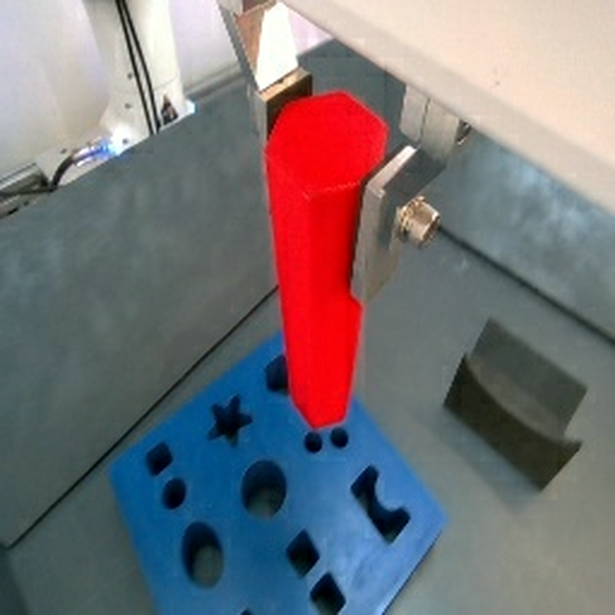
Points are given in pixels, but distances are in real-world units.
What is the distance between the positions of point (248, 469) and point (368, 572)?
0.418 feet

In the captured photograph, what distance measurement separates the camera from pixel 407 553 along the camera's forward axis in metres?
0.322

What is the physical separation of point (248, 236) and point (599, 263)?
48.6cm

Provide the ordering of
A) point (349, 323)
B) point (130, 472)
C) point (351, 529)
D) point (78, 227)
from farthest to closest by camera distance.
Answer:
point (78, 227), point (130, 472), point (351, 529), point (349, 323)

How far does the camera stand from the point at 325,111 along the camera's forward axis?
0.128 metres

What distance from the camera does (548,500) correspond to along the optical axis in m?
0.397

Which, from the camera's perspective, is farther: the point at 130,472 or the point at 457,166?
the point at 457,166

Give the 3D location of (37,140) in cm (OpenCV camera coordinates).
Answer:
(-57.3, -27.8, 81.2)

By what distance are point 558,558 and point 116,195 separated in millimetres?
546

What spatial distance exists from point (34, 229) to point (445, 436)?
0.472 metres

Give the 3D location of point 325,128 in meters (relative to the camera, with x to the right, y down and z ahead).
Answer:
(0.008, -0.045, 0.124)

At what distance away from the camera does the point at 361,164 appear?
0.383ft

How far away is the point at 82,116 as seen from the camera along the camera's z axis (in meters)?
0.856

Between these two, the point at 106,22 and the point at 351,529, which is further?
the point at 106,22

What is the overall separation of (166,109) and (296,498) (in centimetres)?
47.5

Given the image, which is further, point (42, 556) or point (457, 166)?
point (457, 166)

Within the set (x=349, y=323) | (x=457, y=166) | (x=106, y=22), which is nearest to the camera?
(x=349, y=323)

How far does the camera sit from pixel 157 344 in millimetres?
447

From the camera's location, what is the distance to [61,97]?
81.2 centimetres

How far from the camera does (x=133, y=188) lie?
43.5cm

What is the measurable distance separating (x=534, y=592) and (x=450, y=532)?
0.263ft

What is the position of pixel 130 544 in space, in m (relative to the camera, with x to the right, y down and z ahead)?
(-0.167, 0.174, 0.368)

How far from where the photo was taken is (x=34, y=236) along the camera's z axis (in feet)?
1.227
